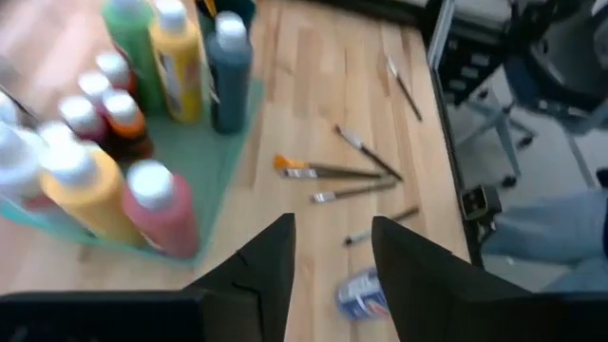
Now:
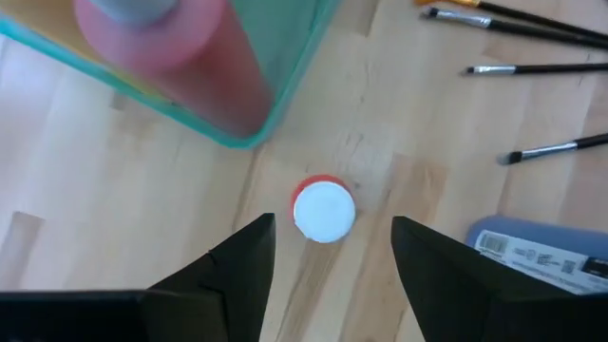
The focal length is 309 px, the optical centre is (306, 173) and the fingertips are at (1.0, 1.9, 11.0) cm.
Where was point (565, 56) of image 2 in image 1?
[358, 185]
